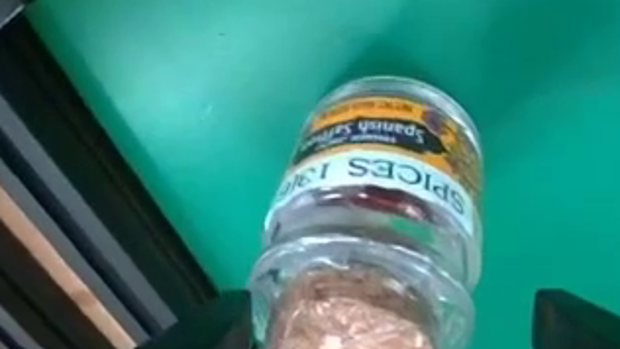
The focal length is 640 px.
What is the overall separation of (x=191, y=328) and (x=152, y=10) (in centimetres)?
8.2

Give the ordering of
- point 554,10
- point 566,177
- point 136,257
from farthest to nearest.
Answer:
point 136,257 → point 566,177 → point 554,10

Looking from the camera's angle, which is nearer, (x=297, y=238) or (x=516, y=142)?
(x=297, y=238)

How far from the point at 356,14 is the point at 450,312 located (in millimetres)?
67

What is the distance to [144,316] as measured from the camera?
7.08 inches

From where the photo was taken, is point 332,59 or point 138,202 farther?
point 138,202

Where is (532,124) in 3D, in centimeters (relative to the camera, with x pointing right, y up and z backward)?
(4.9, 1.1, -13.8)

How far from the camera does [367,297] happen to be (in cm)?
9.0

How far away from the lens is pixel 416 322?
3.51 inches

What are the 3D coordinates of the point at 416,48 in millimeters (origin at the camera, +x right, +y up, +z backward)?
(22, 26, -134)

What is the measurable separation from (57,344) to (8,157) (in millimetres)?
80

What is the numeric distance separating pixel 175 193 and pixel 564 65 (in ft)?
0.338

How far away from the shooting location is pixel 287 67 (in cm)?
14.4

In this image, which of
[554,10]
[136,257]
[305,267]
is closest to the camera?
[305,267]

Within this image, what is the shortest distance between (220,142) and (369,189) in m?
0.068

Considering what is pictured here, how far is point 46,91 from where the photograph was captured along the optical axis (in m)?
0.151

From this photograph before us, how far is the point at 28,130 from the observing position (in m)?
0.145

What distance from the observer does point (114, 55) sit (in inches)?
6.01

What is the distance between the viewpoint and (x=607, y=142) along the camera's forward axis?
0.137 meters

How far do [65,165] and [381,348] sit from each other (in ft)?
0.312

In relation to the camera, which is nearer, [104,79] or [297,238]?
[297,238]

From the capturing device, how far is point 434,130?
115mm

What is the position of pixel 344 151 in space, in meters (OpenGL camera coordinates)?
(0.006, 0.004, -0.109)
